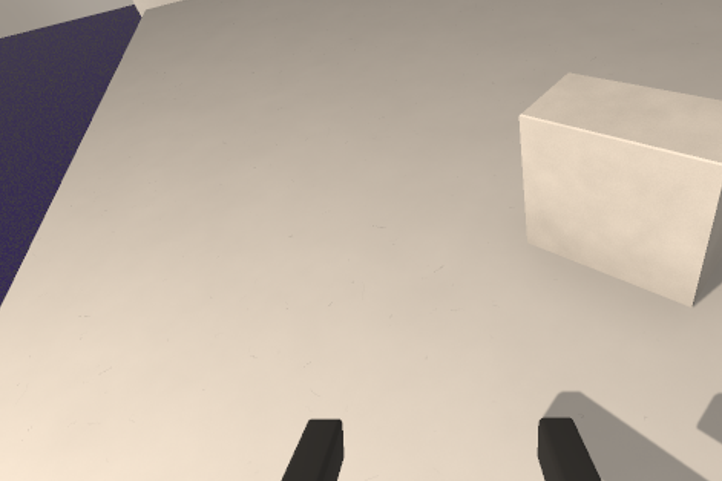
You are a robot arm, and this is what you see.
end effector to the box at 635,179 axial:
112 mm
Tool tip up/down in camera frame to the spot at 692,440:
down
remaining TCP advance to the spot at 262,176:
307 mm
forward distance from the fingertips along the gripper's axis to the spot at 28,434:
122 mm
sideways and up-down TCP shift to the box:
right 94 mm and up 67 mm
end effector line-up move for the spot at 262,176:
left 149 mm and up 53 mm
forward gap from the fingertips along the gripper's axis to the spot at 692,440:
67 mm
